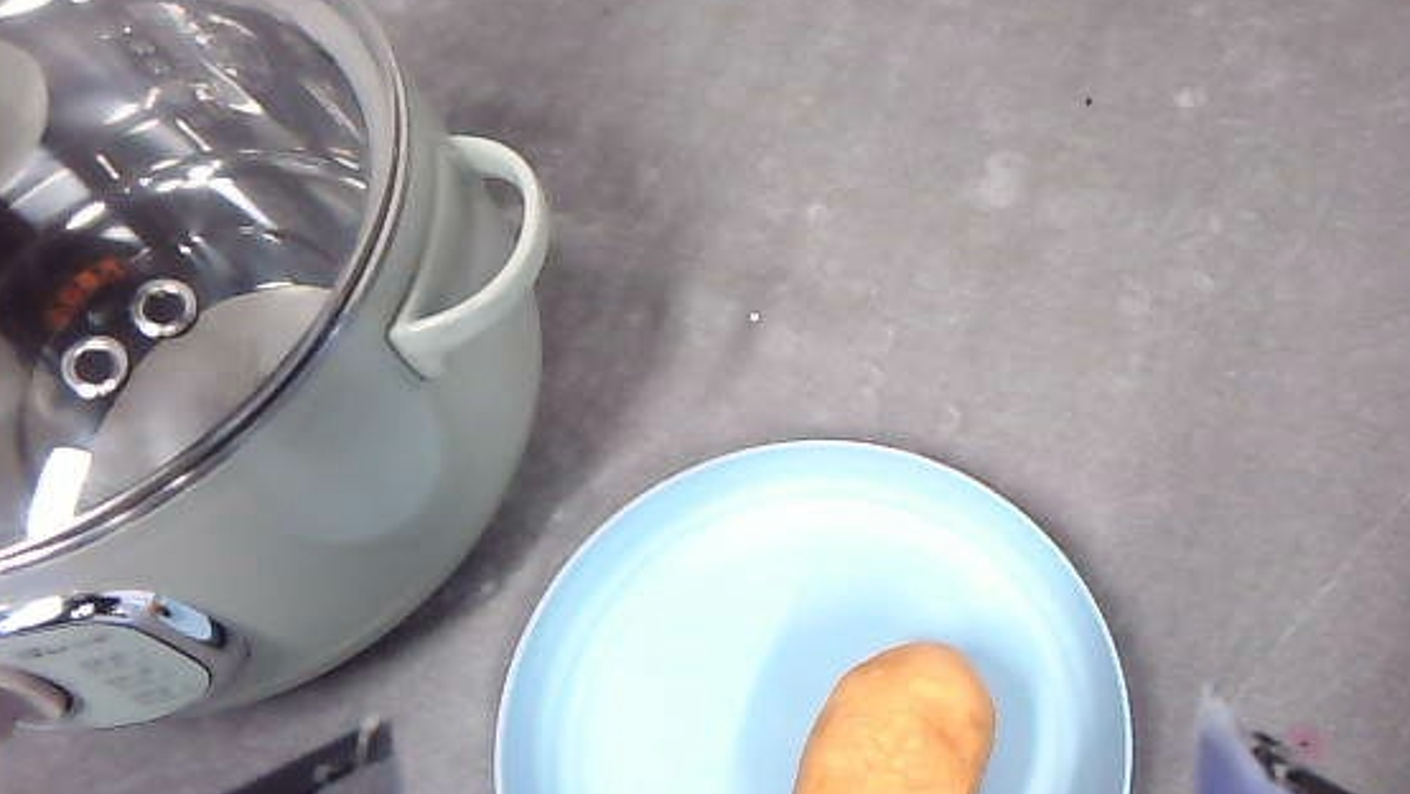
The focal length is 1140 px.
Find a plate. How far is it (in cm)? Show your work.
Pixel: (660, 685)
Edges: (495, 754), (1131, 754)
Size in the image = 1131 − 495 = 636 px
Actual size ≈ 19.9 cm
Depth = focal length × actual size / size in the image = 1140 × 19.9 / 636 = 35.7 cm
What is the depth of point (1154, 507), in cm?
40.4
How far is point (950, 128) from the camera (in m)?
0.482
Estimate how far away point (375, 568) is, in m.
0.358
